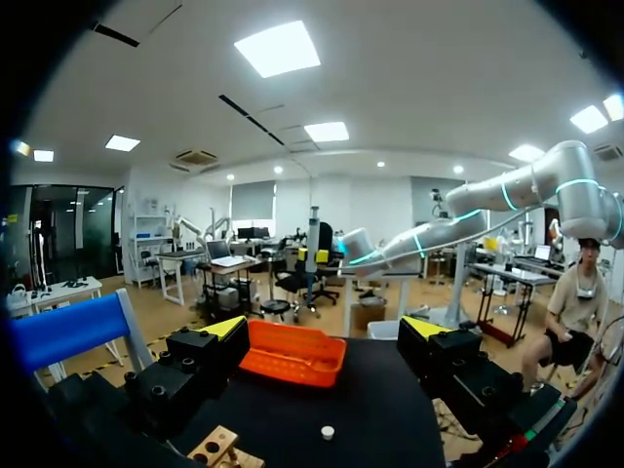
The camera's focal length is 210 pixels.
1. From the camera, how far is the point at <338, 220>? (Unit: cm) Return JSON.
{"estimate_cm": 521.7}
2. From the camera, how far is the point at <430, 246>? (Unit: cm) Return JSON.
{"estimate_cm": 58.3}
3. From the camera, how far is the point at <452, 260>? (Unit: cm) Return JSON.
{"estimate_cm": 426.3}
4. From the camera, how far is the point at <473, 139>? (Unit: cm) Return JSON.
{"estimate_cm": 235.7}
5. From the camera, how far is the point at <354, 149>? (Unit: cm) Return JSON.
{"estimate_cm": 346.6}
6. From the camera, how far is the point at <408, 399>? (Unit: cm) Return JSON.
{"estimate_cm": 33.5}
